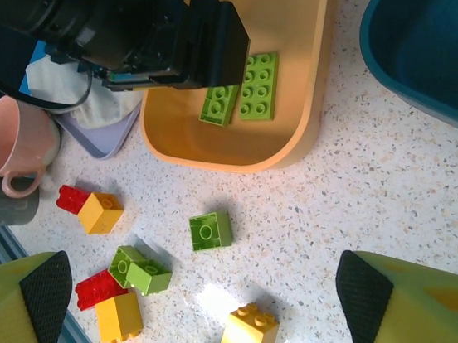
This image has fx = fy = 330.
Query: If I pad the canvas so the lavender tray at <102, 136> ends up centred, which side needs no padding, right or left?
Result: Right
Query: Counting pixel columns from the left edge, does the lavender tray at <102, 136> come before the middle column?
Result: Yes
